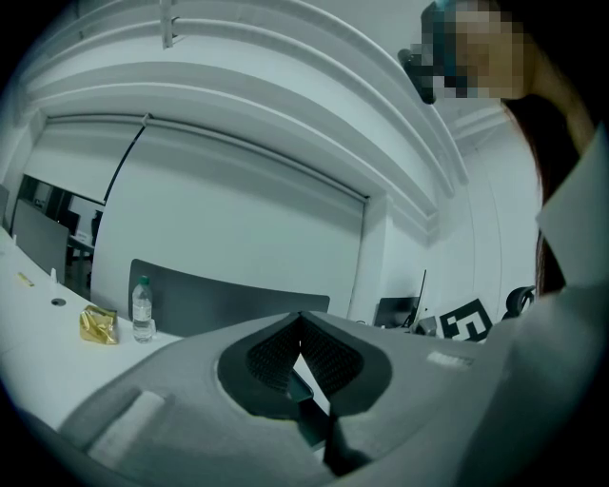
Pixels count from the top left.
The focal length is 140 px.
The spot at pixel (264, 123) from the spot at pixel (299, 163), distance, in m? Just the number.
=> 0.349
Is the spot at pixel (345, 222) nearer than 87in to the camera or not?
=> yes
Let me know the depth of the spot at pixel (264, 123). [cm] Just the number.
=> 64.2
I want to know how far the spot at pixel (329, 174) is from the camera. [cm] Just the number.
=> 99.7
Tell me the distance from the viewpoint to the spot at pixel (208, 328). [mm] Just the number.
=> 429
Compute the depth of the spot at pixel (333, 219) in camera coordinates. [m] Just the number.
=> 1.023
